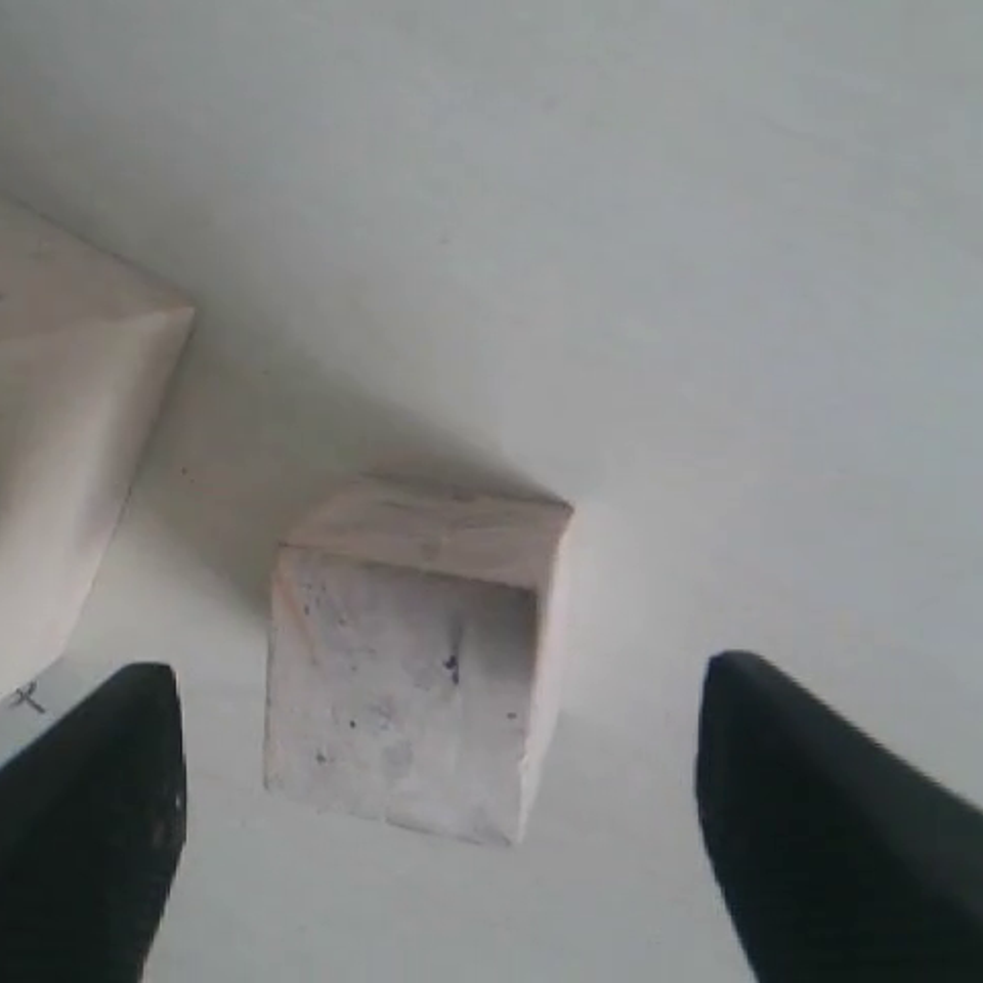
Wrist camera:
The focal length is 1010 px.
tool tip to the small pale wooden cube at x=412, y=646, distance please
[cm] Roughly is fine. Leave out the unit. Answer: 2
